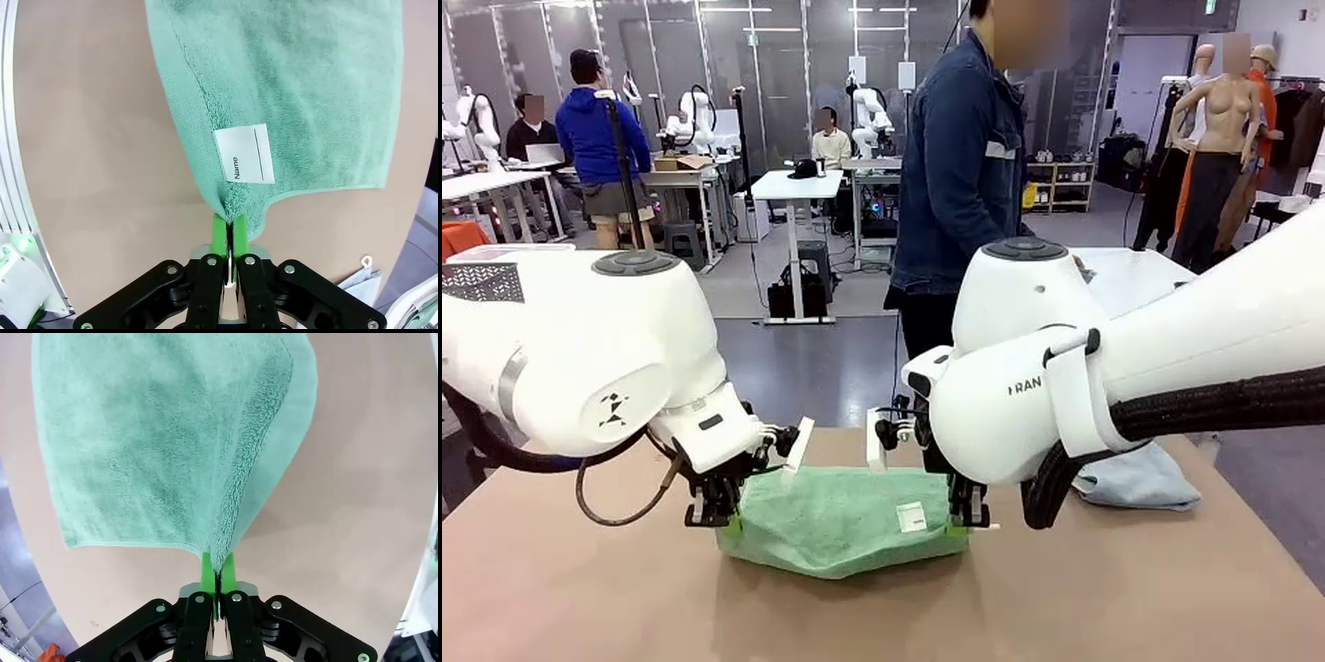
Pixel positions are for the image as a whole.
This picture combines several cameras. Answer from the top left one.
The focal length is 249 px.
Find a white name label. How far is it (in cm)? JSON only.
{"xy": [244, 154], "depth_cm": 14.2}
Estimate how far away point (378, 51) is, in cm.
24.0
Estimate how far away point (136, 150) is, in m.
0.239
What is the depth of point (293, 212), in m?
0.295
